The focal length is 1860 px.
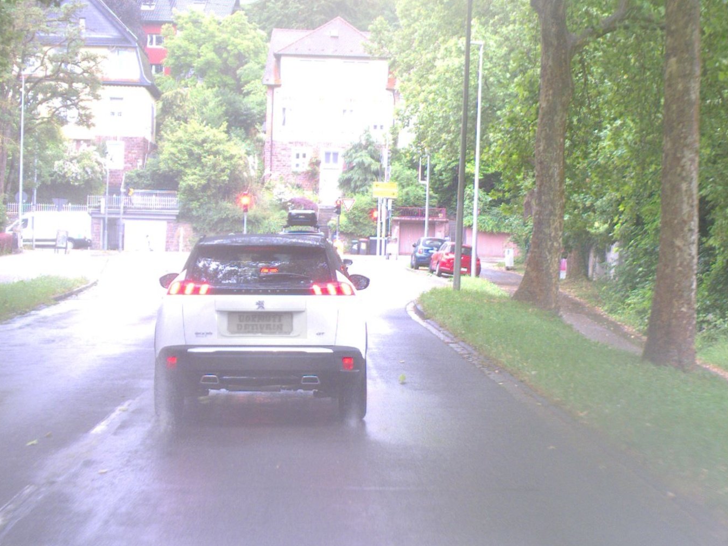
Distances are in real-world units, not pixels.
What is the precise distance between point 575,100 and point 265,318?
2388 centimetres

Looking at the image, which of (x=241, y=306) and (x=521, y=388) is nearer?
(x=241, y=306)

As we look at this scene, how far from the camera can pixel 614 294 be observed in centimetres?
6743

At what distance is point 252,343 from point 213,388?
474 mm

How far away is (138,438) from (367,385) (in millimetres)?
1831

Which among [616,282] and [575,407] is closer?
[575,407]

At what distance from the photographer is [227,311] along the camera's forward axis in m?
14.5

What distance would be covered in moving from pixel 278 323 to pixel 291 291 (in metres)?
0.27

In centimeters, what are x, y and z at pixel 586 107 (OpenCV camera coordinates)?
(494, -366, 4129)

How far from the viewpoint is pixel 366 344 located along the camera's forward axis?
47.9ft

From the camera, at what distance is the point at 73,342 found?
47.2 ft

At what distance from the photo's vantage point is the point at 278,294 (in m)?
14.5

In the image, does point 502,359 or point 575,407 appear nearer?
point 575,407

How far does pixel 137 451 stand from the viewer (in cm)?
1436

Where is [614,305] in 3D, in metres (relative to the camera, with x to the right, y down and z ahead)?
(8.56, 1.12, 63.41)

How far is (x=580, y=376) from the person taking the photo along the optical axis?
62.1 feet

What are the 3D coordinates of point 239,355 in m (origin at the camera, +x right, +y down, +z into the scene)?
(-0.96, 0.63, 14.41)

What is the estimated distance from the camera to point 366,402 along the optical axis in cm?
1458

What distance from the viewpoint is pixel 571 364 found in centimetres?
2063

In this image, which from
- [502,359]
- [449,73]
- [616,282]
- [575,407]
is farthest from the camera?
[449,73]

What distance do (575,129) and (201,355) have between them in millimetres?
23956

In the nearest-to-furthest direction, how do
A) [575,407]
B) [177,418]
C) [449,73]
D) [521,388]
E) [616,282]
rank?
[177,418] → [575,407] → [521,388] → [616,282] → [449,73]

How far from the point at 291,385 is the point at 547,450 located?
83.7 inches
